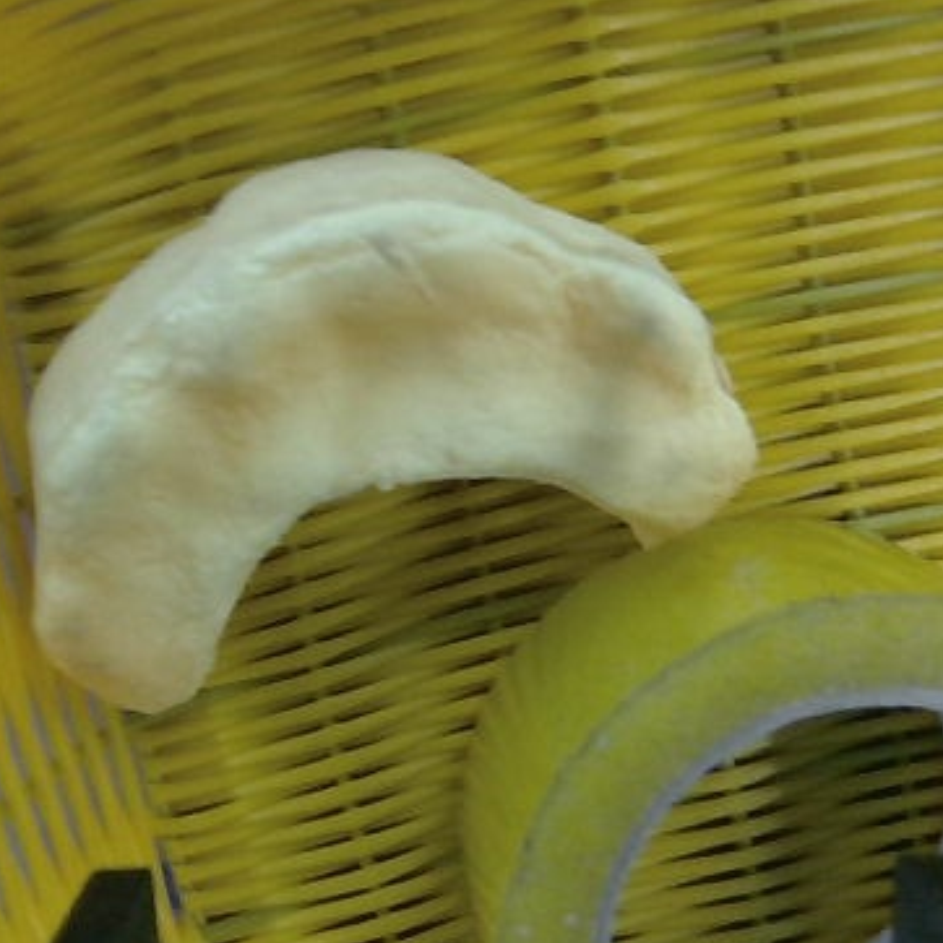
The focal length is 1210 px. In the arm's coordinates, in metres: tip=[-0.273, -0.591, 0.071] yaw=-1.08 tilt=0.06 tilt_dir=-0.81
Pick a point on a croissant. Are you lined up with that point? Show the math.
Croissant: pixel (368, 345)
Where the gripper would land: (493, 805)
Error right in the picture ≈ -0.018 m
Error up in the picture ≈ 0.073 m
Picture right, in the arm's axes = (cos(yaw), sin(yaw)) = (cos(-1.08), sin(-1.08)) = (0.471, -0.882)
Picture up, in the arm's axes = (-sin(yaw), cos(yaw)) = (0.882, 0.471)
Move = error right · picture right + error up · picture up = -0.018 · (0.471, -0.882) + 0.073 · (0.882, 0.471) = (0.056, 0.050) m
Goal = tip + move = (-0.273, -0.591) + (0.056, 0.050) = (-0.217, -0.541) m
Length of the move = √(0.056² + 0.050²) = 0.075 m
Lined up (within 0.02 m)? 0.075 ≥ 0.02, so no
